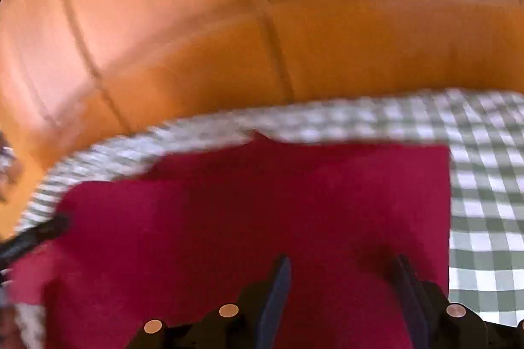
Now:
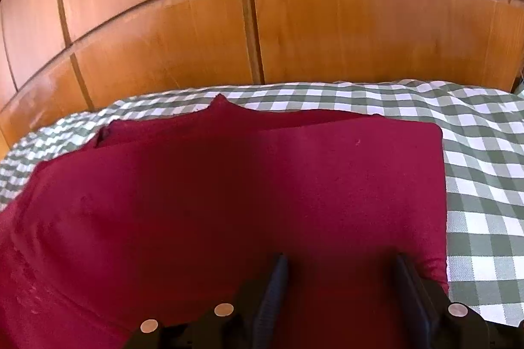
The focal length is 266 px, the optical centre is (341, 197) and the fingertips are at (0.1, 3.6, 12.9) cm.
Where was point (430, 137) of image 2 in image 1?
[439, 161]
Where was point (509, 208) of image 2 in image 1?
[514, 224]
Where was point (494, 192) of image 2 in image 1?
[500, 209]
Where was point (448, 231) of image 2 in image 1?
[450, 246]
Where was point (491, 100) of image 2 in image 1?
[506, 108]
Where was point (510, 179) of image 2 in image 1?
[519, 194]
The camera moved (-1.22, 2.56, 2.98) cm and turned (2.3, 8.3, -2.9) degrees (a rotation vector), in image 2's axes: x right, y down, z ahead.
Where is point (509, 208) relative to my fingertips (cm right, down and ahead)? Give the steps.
Match in image 1: (514, 224)
Lens distortion: significant, but it mostly cancels in the depth
Corrected for the turn = (514, 224) rotated by (-2.3, -8.3, 2.9) degrees = (463, 240)
Parallax in x = 463 - 509 = -46 px
Pixels from centre = 463 - 341 = 122 px
Depth = (focal length * move right - pixels from centre * move ahead) / parallax = (266 * (-1.22) - 122 * 2.98) / (-46) = (-324.52 - 363.56) / (-46) = -688.08 / (-46) = 15.0 cm
Right of the camera: about 11.1 cm
Down from the camera: about 0.7 cm
From the fingertips = (right, down, depth) - fingertips = (11.1, 0.7, 15.0) - (0.1, 3.6, 12.9) = (11.0, -2.9, 2.1) cm
Between the fingers? no
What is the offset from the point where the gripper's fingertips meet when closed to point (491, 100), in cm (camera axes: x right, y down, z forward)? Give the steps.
Match in image 1: (506, 108)
Lens distortion: too large to triangulate
Depth by eye: about 24.3 cm
Right of the camera: about 16.3 cm
Down from the camera: about -10.6 cm
From the fingertips = (right, down, depth) - fingertips = (16.3, -10.6, 24.3) - (0.1, 3.6, 12.9) = (16.2, -14.2, 11.4) cm
Between the fingers? no
